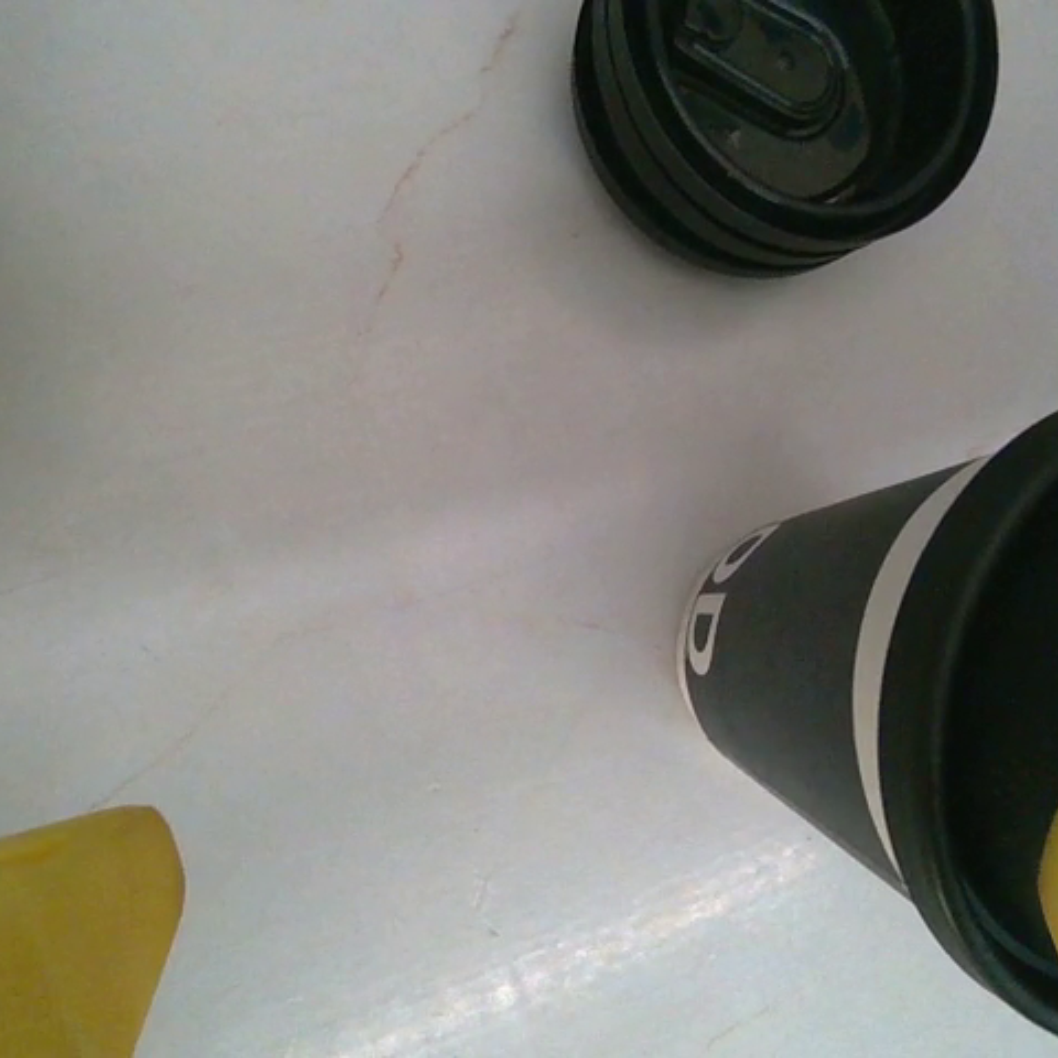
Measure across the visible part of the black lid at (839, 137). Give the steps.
Real size ~ 8.8 cm
Endpoints: (585, 137), (981, 137)
Size in the image = 981 - 585 = 396 px
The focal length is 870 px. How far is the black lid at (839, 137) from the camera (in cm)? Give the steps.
Depth = focal length * real size / size in the image = 870 * 8.8 / 396 = 19.3 cm
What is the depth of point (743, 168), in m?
0.176
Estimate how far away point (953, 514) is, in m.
0.114
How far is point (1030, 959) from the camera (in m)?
0.106
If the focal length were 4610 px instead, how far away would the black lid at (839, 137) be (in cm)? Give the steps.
Depth = focal length * real size / size in the image = 4610 * 8.8 / 396 = 102.4 cm
